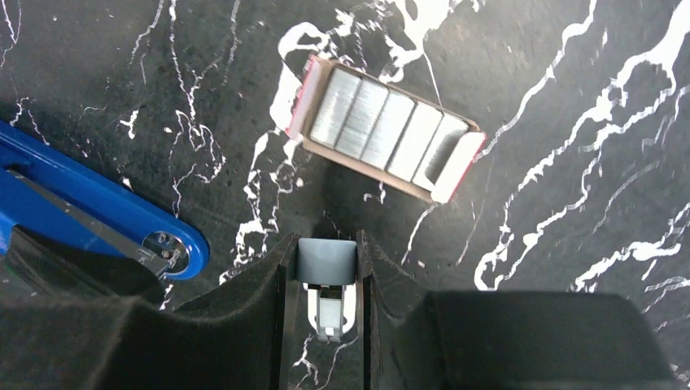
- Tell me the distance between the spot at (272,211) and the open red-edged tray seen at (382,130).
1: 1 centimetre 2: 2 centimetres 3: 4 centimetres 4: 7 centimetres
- 4
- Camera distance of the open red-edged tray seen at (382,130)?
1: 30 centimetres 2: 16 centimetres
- 2
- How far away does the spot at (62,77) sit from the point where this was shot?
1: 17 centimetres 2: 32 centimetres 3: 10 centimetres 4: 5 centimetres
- 1
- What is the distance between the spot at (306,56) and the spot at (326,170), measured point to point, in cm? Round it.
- 5 centimetres
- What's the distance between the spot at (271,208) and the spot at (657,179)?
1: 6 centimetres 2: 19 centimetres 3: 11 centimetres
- 2
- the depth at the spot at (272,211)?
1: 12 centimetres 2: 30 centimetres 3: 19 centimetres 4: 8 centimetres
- 3
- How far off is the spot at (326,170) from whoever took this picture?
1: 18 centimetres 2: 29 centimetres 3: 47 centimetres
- 1
